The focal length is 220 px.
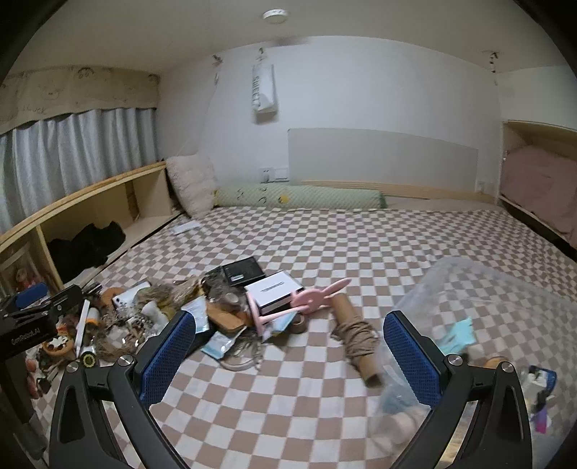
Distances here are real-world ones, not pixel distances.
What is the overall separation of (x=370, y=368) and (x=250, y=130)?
120.1 cm

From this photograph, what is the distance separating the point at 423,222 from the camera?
0.86 meters

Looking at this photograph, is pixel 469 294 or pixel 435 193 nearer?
pixel 469 294

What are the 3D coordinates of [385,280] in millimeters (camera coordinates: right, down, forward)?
(255, 87, 559)

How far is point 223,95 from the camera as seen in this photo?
100.2 centimetres

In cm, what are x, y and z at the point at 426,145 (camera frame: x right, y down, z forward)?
(74.5, -56.1, 96.5)

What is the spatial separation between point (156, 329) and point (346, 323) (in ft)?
1.28

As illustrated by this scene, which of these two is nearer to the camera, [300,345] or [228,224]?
[300,345]

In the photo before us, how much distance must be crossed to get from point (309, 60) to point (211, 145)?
0.74 meters

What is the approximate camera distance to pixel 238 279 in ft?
1.78

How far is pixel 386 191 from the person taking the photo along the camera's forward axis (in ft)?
3.69

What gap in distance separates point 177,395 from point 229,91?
1341mm

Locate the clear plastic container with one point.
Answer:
[487,325]

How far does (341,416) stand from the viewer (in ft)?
0.85

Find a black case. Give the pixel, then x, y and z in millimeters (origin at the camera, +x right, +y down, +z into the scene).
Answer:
(242, 271), at (-126, 60, 575)

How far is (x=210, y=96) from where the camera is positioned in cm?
101.0

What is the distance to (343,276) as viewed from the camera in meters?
0.59

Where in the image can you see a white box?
(275,291)

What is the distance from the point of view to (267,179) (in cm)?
121.0

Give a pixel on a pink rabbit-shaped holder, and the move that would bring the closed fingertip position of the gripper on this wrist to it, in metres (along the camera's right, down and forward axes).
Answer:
(314,298), offset (0.047, 0.066, 0.321)

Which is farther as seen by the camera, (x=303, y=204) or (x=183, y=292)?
(x=303, y=204)

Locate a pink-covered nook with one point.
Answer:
(534, 188)
